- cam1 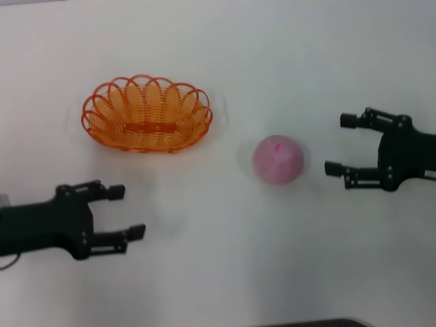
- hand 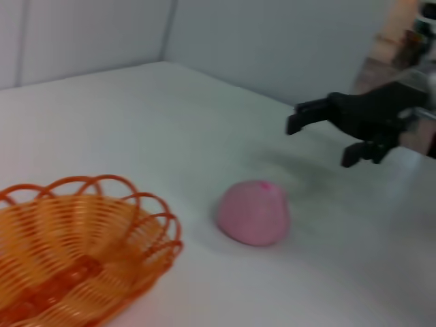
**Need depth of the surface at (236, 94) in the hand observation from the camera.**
Depth: 75.3 centimetres.

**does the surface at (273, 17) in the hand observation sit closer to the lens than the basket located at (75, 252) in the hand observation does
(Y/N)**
N

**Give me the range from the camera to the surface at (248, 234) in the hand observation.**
Somewhere near 33.7 centimetres.

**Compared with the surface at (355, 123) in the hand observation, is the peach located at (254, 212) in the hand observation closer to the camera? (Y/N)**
Y

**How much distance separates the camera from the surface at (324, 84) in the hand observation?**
Estimated at 76.5 centimetres.

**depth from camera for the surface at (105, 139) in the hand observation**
Approximately 45.5 centimetres.

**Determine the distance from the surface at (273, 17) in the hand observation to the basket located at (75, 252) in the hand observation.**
~60.2 centimetres

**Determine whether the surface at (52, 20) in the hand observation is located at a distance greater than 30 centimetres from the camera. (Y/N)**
Y

